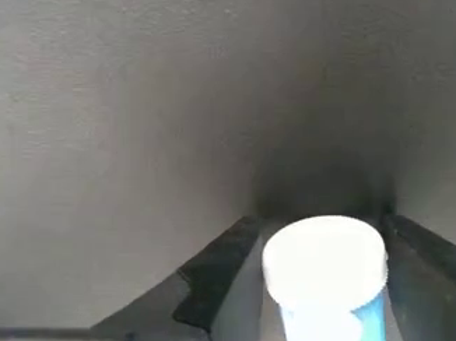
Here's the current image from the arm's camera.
For my lab report, what is the width of the white cap in millimeters? Just the number.

24

